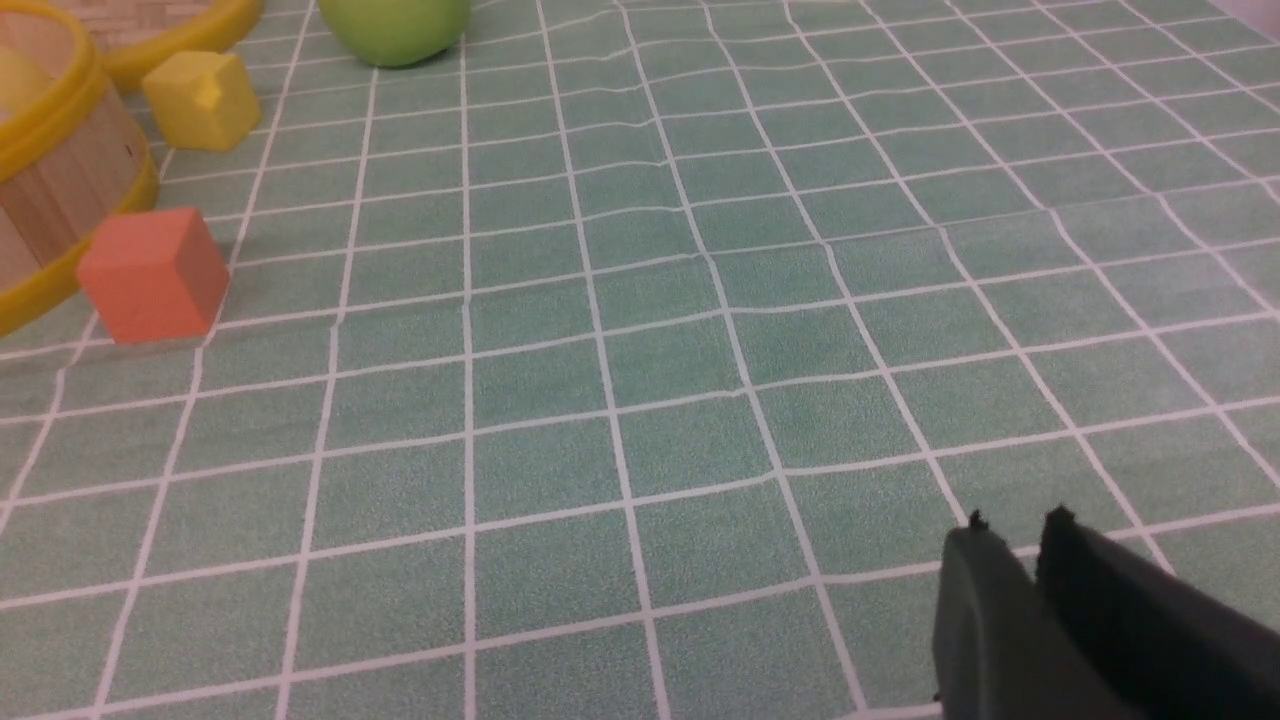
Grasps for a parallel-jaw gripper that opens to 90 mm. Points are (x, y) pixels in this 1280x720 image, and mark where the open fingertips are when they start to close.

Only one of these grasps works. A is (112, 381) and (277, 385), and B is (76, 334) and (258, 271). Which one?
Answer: B

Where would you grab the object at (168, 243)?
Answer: [[81, 337], [244, 253]]

